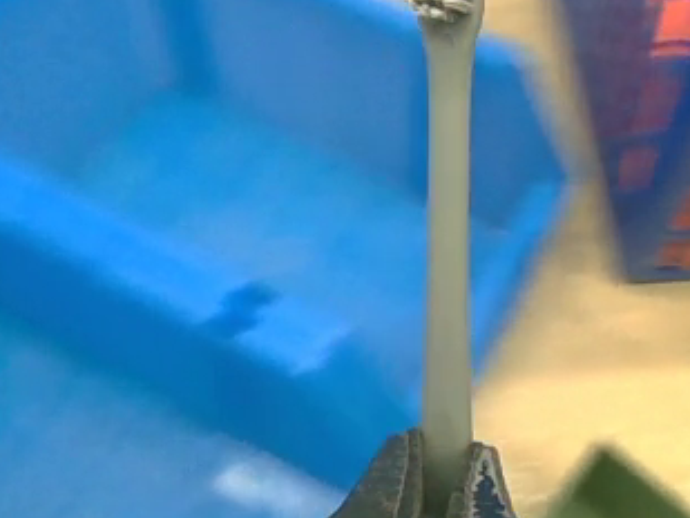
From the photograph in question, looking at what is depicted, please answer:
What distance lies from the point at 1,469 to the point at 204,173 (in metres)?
0.17

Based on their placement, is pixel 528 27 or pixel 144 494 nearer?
pixel 144 494

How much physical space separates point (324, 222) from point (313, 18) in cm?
9.9

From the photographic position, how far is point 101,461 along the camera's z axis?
1.227 ft

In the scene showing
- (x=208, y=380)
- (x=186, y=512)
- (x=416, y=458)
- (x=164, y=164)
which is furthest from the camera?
(x=164, y=164)

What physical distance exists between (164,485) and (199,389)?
2.19 inches

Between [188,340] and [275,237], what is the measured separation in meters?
0.14

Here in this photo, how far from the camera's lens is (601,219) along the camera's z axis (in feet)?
1.40

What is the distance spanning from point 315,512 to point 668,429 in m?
0.16

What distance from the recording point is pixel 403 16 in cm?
35.7

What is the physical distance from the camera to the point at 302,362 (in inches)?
10.82

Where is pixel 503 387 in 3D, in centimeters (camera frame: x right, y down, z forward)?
(7.2, 5.8, 38.8)

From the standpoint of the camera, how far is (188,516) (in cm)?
35.9

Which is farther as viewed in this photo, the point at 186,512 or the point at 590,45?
the point at 590,45

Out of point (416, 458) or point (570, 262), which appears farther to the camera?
point (570, 262)

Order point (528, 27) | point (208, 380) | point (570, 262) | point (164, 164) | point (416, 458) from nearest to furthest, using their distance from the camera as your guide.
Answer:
point (416, 458) → point (208, 380) → point (570, 262) → point (164, 164) → point (528, 27)

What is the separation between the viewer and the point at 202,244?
1.417 feet

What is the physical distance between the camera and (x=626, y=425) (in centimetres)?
37.5

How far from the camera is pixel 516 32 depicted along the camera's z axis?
507 mm

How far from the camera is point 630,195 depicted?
36.6 cm

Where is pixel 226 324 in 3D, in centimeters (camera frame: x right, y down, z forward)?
(-3.6, 2.1, 28.4)

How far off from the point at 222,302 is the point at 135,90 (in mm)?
212

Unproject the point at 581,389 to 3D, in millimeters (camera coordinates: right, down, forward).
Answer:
(108, 60, 385)
